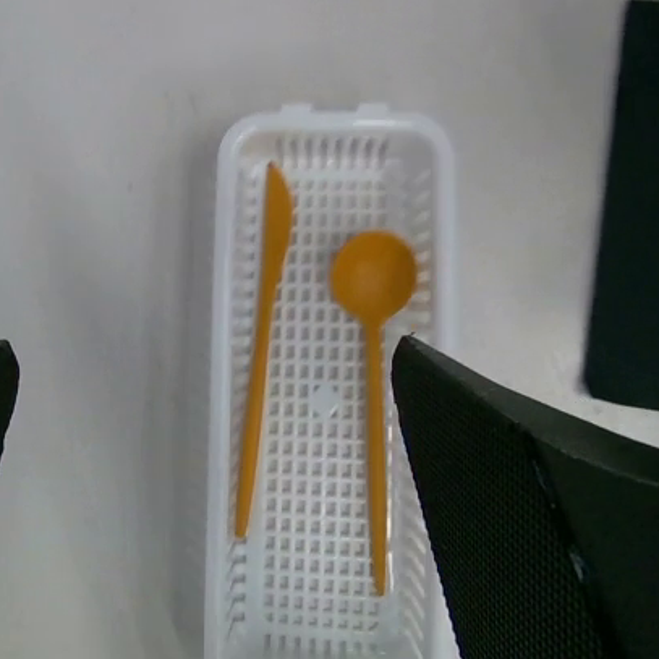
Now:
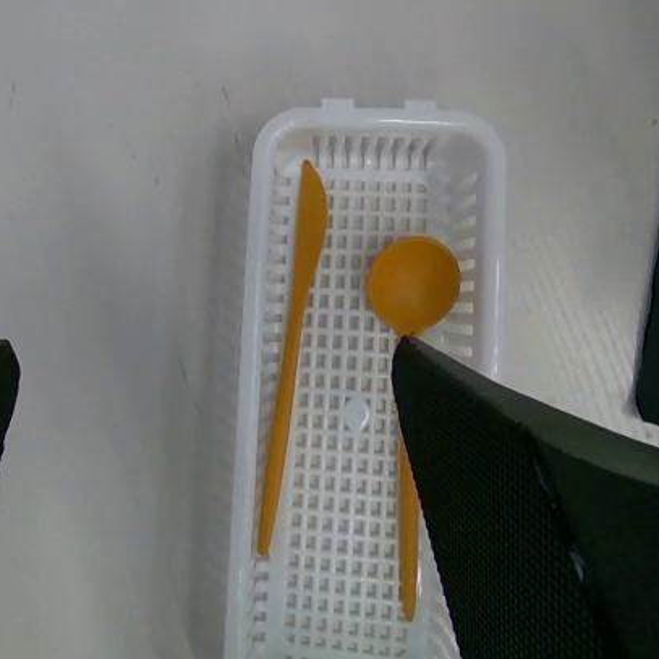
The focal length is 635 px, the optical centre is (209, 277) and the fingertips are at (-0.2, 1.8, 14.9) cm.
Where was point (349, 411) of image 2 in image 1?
[318, 398]
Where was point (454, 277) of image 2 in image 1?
[411, 269]
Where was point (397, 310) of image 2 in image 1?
[360, 301]
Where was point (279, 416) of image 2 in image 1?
[252, 406]
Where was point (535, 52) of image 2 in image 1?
[479, 56]
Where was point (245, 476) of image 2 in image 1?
[220, 464]
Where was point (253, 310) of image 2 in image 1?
[223, 305]
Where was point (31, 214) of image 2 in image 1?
[10, 222]
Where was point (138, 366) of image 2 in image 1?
[117, 364]
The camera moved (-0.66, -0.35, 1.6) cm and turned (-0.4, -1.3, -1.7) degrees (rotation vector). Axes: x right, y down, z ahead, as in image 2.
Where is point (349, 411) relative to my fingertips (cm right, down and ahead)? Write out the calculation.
Match in image 1: (318, 398)
Lens distortion: small
Corrected for the turn = (318, 398) rotated by (0.4, 1.3, 1.7) degrees = (329, 397)
Disparity in x = 329 - 349 = -20 px
Pixels from centre = 329 - 209 = 120 px
Depth = (focal length * move right - pixels from centre * move ahead) / disparity = (635 * (-0.66) - 120 * 1.6) / (-20) = (-419.1 - 192) / (-20) = -611.1 / (-20) = 30.6 cm
Right of the camera = (x - centre x) * depth / focal length = (349 - 209) * 30.6 / 635 = 6.7 cm
Down from the camera = (y - centre y) * depth / focal length = (411 - 277) * 30.6 / 635 = 6.5 cm
From the fingertips = (right, down, depth) - fingertips = (6.7, 6.5, 30.6) - (-0.2, 1.8, 14.9) = (6.9, 4.7, 15.7) cm
If I closed now, would that point be between the fingertips? no
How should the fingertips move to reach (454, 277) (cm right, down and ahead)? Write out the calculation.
Match in image 1: (411, 269)
Lens distortion: small
Corrected for the turn = (411, 269) rotated by (0.4, 1.3, 1.7) degrees = (427, 271)
Disparity in x = 427 - 454 = -27 px
Pixels from centre = 427 - 209 = 218 px
Depth = (focal length * move right - pixels from centre * move ahead) / disparity = (635 * (-0.66) - 218 * 1.6) / (-27) = (-419.1 - 348.8) / (-27) = -767.9 / (-27) = 28.4 cm
Right of the camera = (x - centre x) * depth / focal length = (454 - 209) * 28.4 / 635 = 11.0 cm
Down from the camera = (y - centre y) * depth / focal length = (277 - 277) * 28.4 / 635 = 0.0 cm
From the fingertips = (right, down, depth) - fingertips = (11.0, 0.0, 28.4) - (-0.2, 1.8, 14.9) = (11.2, -1.8, 13.5) cm
If I closed now, would that point be between the fingertips? no
